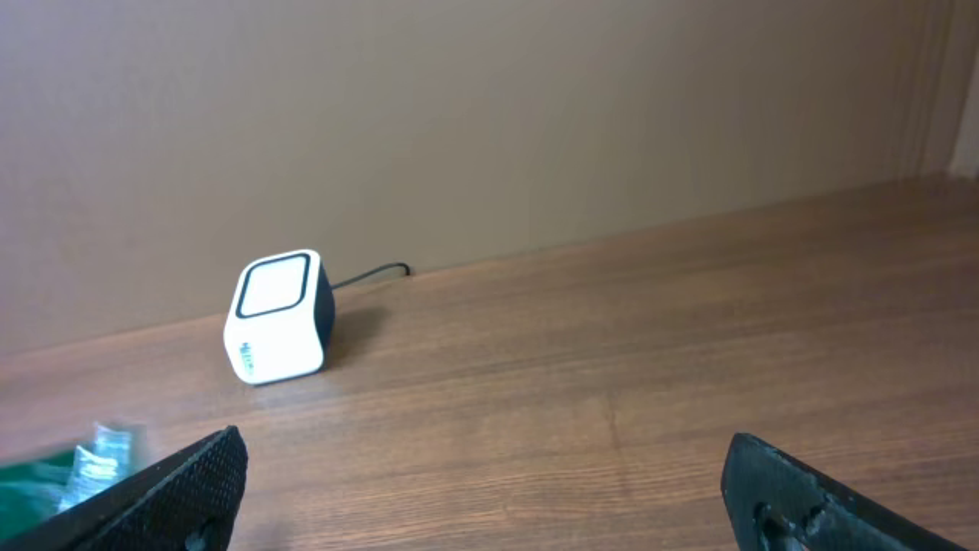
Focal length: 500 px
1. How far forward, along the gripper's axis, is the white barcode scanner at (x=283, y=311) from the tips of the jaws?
33.7 cm
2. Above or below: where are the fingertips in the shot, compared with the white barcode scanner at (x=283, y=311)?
below
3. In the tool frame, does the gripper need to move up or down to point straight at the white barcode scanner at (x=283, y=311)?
down
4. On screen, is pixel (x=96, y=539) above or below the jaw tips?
below
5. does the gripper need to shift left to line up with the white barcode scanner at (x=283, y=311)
yes
